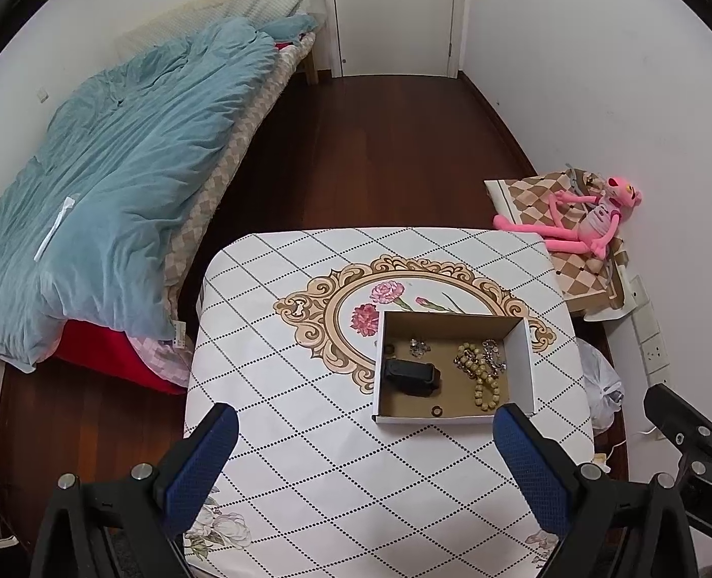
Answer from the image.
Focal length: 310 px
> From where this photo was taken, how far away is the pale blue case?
There isn't a pale blue case in this view.
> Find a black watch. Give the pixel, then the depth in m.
x=409, y=374, 0.329 m
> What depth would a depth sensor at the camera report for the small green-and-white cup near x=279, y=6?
The camera can't see the small green-and-white cup from here.
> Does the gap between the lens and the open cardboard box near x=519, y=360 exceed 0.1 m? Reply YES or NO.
YES
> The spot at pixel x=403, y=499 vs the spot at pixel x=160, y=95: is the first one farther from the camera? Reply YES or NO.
NO
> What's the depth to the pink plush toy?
Approximately 0.685 m.
